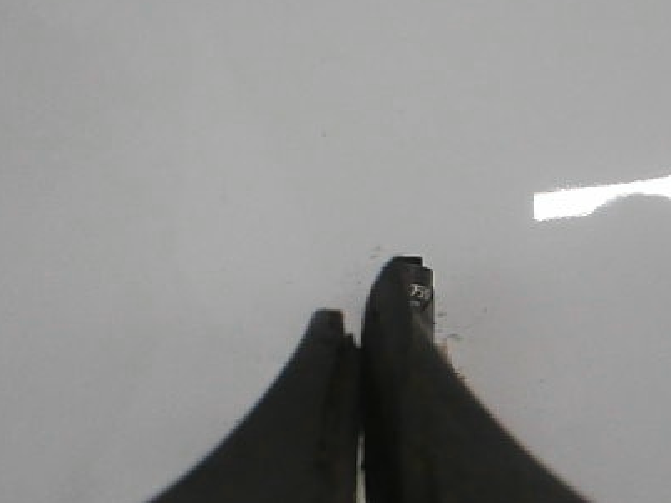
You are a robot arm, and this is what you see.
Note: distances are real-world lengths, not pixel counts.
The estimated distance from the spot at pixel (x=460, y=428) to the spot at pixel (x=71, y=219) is 13.8 inches.
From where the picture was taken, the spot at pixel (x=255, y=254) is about 15.4 inches away.
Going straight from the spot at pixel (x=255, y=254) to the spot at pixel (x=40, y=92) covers 5.4 inches.
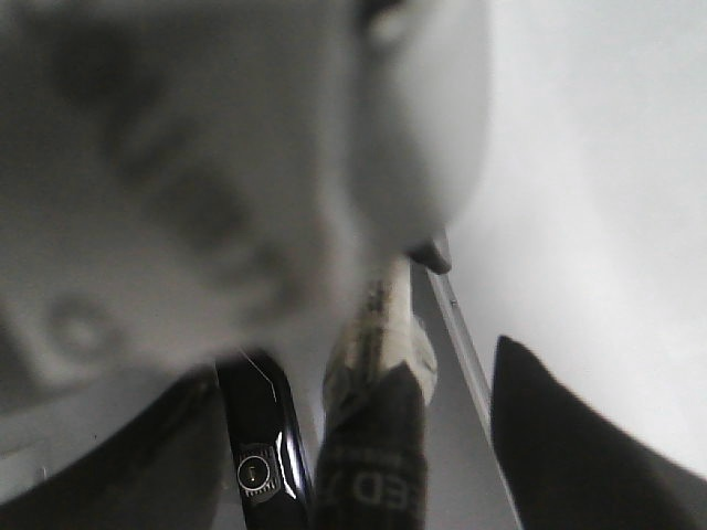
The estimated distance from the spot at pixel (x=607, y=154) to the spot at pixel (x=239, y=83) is 8.3 inches.
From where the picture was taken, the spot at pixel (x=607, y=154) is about 12.2 inches away.
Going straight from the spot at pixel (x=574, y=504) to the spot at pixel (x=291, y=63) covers 7.2 inches.
